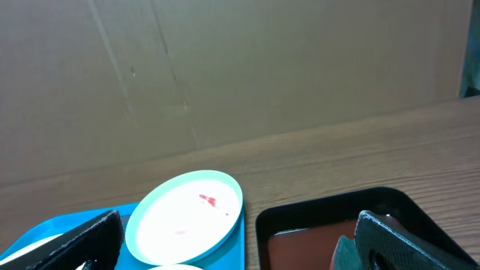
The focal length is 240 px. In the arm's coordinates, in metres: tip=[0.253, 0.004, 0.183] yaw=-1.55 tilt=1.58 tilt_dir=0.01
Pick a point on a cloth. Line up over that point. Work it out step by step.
Cloth: pixel (344, 251)
Where the gripper would land: below the picture
Gap right in the picture: about 0.077 m
Gap up in the picture: about 0.111 m
Picture right, in the arm's axes = (cos(yaw), sin(yaw)) = (cos(-1.55), sin(-1.55)) = (0.021, -1.000)
Picture up, in the arm's axes = (-sin(yaw), cos(yaw)) = (1.000, 0.021)
Move = gap right * picture right + gap up * picture up = 0.077 * (0.021, -1.000) + 0.111 * (1.000, 0.021) = (0.113, -0.075) m
New position = tip + move = (0.253, 0.004) + (0.113, -0.075) = (0.366, -0.071) m
Distance to move = sqrt(0.113^2 + (-0.075)^2) = 0.136 m
Lined up before moving (within 0.02 m)? 0.136 >= 0.02, so no
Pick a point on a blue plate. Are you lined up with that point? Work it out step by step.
Blue plate: pixel (184, 217)
Where the gripper would land: below the picture
Gap right in the picture: about -0.133 m
Gap up in the picture: about 0.233 m
Picture right, in the arm's axes = (cos(yaw), sin(yaw)) = (cos(-1.55), sin(-1.55)) = (0.021, -1.000)
Picture up, in the arm's axes = (-sin(yaw), cos(yaw)) = (1.000, 0.021)
Move = gap right * picture right + gap up * picture up = -0.133 * (0.021, -1.000) + 0.233 * (1.000, 0.021) = (0.230, 0.138) m
New position = tip + move = (0.253, 0.004) + (0.230, 0.138) = (0.483, 0.142) m
Distance to move = sqrt(0.230^2 + 0.138^2) = 0.268 m
Lined up (within 0.02 m)? 0.268 >= 0.02, so no
